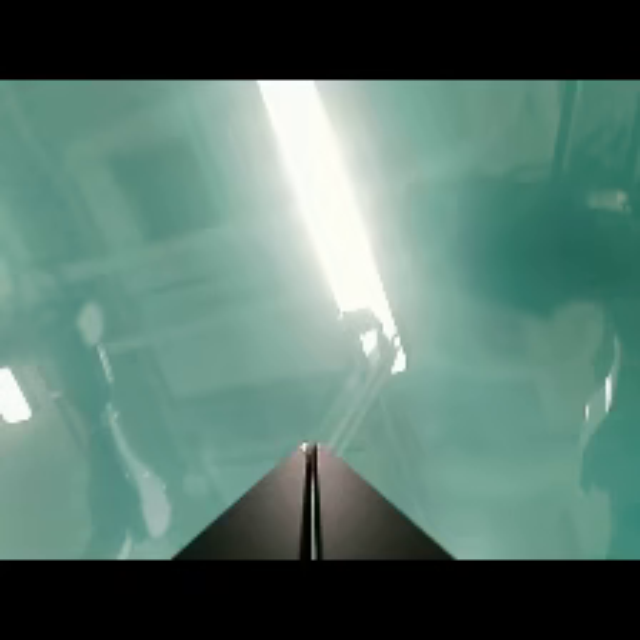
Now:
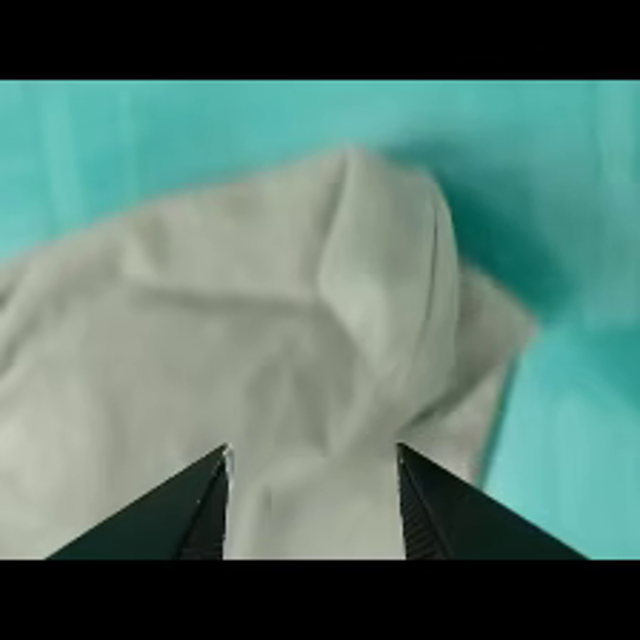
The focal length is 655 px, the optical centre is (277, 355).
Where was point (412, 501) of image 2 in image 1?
on the gripper
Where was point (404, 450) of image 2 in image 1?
on the gripper
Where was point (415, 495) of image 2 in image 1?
on the gripper
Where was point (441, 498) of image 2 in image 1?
on the gripper
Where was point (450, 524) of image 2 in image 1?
on the gripper
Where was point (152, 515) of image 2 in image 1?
on the gripper
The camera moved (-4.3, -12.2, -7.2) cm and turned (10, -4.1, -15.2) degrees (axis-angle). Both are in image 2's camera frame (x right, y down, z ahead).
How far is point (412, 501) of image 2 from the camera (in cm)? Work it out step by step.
Same point in image 1: it moves with the camera, so can't triangulate
Depth ≈ 14.5 cm
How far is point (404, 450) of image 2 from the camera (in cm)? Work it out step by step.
Same point in image 1: it moves with the camera, so can't triangulate
Depth ≈ 16.3 cm
